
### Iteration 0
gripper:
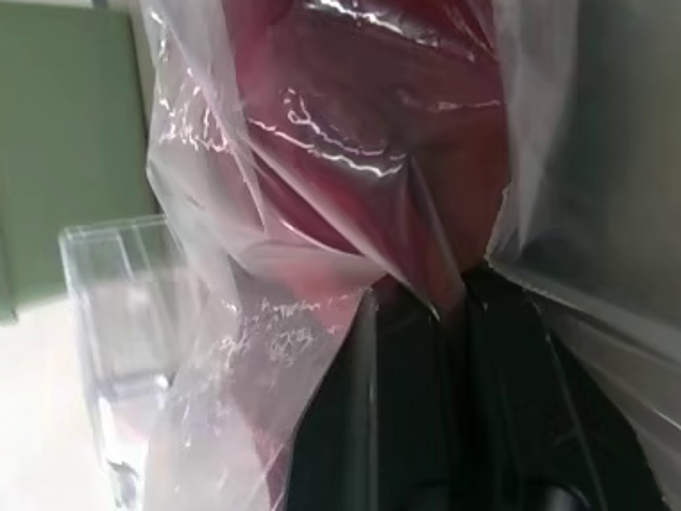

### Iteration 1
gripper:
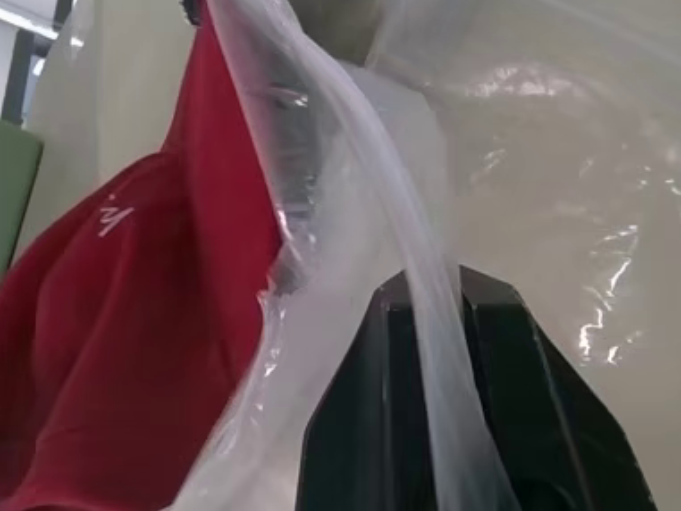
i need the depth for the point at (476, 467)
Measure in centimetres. 6
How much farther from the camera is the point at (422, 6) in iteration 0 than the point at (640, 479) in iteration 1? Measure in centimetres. 3
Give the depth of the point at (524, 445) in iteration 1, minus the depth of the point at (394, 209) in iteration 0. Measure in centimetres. -3
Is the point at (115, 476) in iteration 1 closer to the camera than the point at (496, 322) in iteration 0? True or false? False.
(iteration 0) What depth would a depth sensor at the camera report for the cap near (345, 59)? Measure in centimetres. 10
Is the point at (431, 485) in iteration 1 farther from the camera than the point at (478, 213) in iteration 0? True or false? False.
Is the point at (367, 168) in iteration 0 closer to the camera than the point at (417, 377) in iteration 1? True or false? False.
